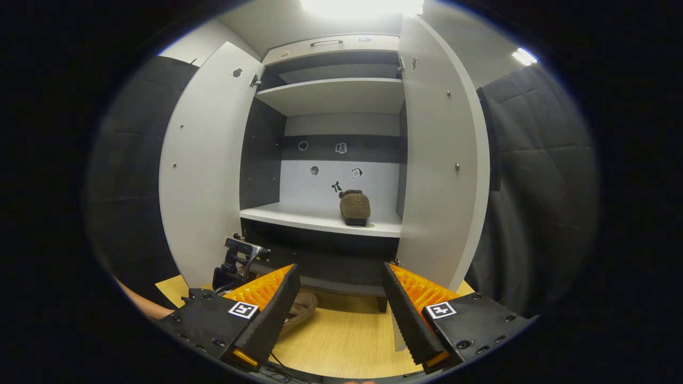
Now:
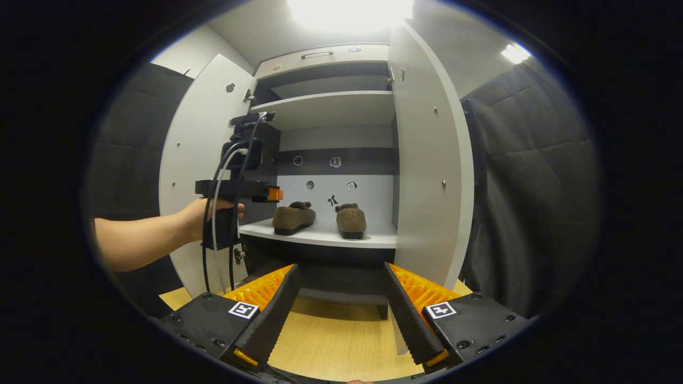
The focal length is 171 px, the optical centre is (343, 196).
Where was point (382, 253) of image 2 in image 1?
[385, 242]
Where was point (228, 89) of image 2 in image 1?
[235, 74]
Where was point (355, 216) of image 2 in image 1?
[359, 202]
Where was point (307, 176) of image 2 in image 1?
[312, 162]
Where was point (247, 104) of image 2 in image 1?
[253, 88]
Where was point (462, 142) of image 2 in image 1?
[476, 124]
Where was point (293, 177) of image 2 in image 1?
[298, 162]
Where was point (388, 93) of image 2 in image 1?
[398, 81]
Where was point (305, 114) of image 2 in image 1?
[312, 100]
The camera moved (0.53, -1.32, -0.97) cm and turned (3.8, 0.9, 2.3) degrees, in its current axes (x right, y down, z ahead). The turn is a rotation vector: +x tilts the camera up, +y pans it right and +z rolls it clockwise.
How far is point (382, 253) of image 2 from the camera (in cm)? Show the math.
Same point in image 1: (385, 242)
Lens distortion: too large to triangulate
Depth by eye ~ 62.5 cm
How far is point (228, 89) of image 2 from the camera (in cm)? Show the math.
Same point in image 1: (235, 74)
Lens distortion: too large to triangulate
Depth by eye ~ 30.8 cm
